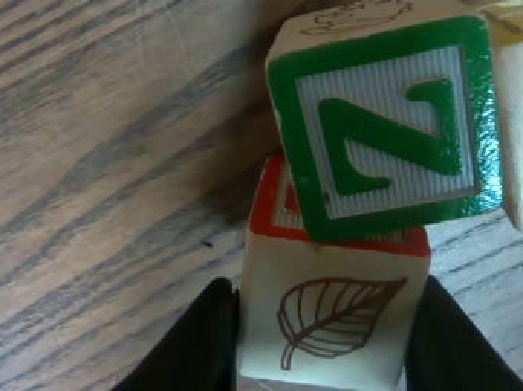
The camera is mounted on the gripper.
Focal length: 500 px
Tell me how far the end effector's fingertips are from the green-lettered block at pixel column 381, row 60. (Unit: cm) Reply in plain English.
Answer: roughly 5.3 cm
